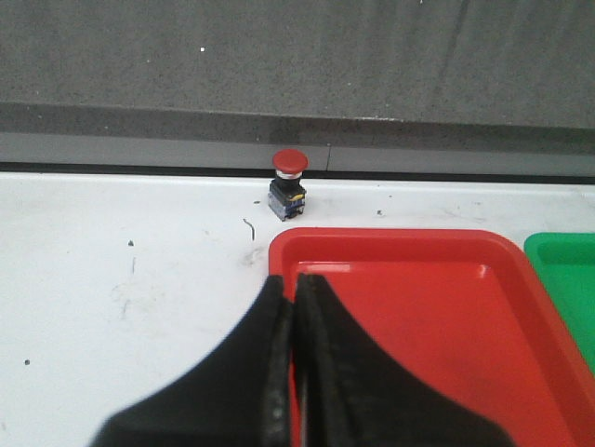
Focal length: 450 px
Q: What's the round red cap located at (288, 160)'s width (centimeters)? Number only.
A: 3.8
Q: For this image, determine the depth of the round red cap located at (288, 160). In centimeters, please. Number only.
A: 48.4
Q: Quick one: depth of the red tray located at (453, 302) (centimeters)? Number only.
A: 45.2
